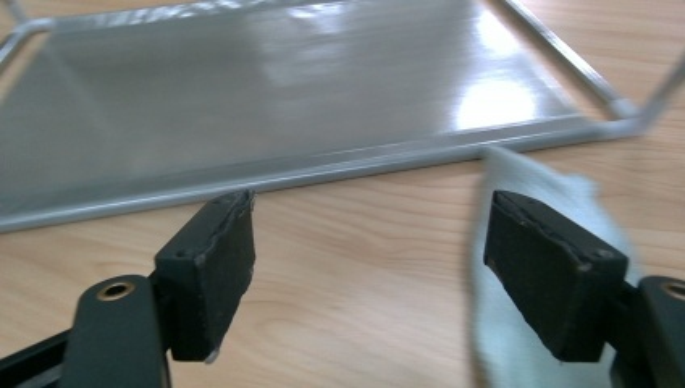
(1) the depth at the cloth at (509, 322)? [cm]
Solution: Depth: 15.3cm.
(2) Need depth of the surface at (493, 78) from the camera. [cm]
Solution: It's about 27.2cm away.
(3) How far is the surface at (288, 327) from where the picture was taken? [cm]
Solution: That's 16.0cm.
(4) At what distance from the camera does the surface at (343, 317) appear? [cm]
Solution: Somewhere near 16.2cm.
(5) camera to the surface at (658, 36) distance pls
[cm]
Solution: Around 30.1cm.
(6) Which lies at a shorter distance from the camera: the surface at (20, 219) or the surface at (487, 372)?
Solution: The surface at (487, 372) is closer to the camera.
